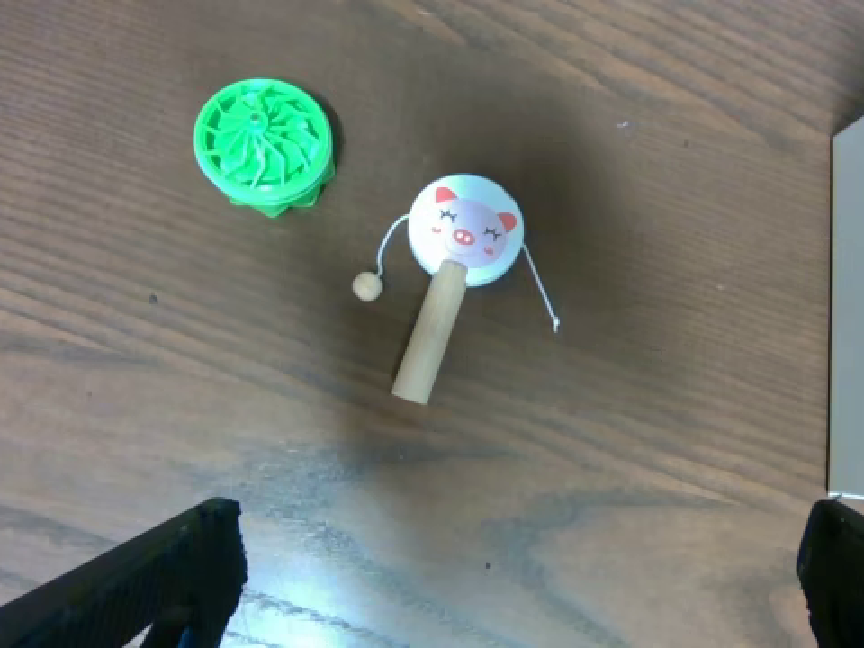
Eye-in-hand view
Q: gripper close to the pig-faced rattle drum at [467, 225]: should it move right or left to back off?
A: right
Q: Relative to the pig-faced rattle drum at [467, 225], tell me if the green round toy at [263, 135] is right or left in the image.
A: left
